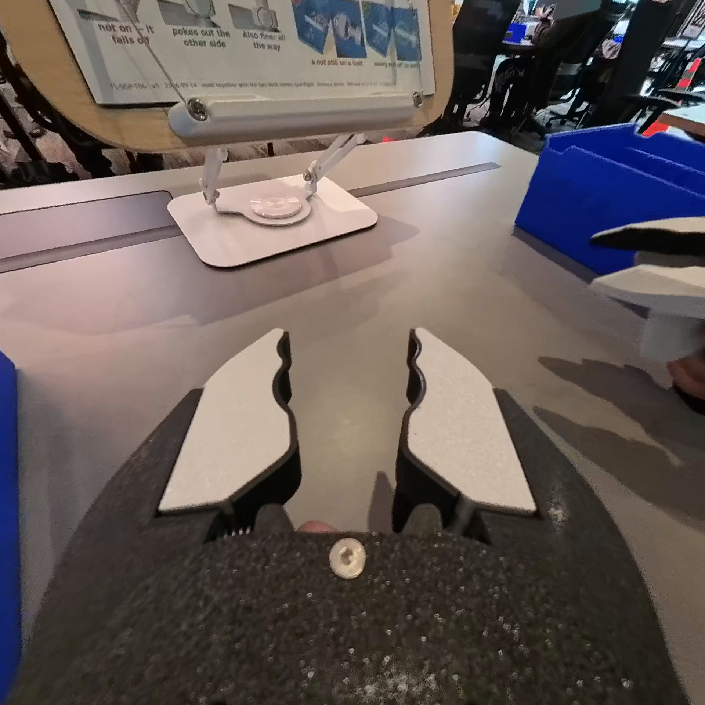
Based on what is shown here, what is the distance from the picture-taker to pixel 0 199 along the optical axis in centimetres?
34.3

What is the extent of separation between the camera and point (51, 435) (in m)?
0.184

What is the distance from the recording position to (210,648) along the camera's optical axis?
0.040m

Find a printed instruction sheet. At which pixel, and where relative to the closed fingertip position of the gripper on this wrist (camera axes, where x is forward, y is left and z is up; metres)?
(248, 57), offset (0.063, 0.072, 0.196)

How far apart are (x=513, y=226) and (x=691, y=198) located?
176 millimetres

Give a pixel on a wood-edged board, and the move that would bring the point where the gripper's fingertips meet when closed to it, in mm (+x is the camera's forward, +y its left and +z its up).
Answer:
(57, 95), offset (23, 165, 135)

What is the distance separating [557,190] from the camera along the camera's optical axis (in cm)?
34.9

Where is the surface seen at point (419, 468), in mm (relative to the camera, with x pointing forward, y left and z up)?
(68, -16, -27)

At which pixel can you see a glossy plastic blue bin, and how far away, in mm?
(610, 198), 309 mm

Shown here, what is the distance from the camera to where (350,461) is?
19.0 cm

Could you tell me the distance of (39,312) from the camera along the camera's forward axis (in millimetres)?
244

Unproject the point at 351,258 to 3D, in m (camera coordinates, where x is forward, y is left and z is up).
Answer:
(0.331, 0.001, 0.106)

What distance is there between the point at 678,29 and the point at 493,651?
4.946 meters

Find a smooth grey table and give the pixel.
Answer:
[343, 290]

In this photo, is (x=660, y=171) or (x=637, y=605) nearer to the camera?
(x=637, y=605)

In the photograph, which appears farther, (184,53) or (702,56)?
(702,56)

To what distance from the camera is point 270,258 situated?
1.045 feet

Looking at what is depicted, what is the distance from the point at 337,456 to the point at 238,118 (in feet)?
0.766

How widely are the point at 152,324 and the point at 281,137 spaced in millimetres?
184

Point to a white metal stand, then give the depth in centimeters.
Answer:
(267, 228), 34.8 centimeters

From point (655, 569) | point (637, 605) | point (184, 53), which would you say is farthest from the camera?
point (184, 53)

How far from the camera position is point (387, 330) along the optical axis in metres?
0.266
